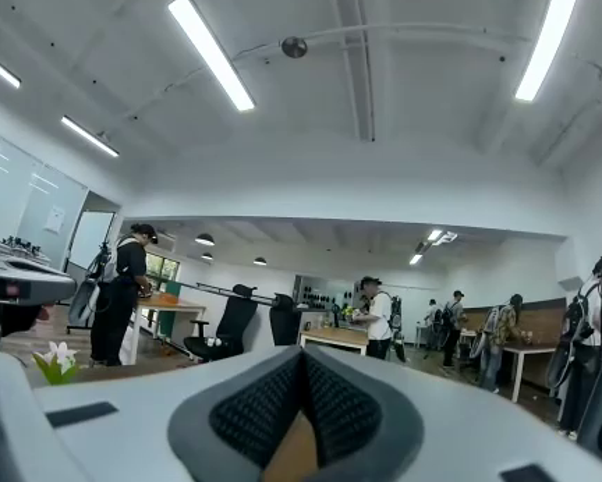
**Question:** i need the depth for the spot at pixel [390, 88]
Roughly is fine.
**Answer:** The spot at pixel [390, 88] sits about 196 centimeters away.

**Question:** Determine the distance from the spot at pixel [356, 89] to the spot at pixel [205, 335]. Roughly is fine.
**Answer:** Close to 363 centimeters.

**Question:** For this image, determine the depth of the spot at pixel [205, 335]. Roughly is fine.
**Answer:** I'd estimate 257 centimeters.

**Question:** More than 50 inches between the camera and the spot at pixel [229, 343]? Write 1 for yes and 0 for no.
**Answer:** 1

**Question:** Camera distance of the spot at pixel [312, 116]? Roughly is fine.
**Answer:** Approximately 277 centimeters.

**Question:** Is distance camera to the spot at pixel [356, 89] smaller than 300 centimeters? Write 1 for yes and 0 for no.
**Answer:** 1

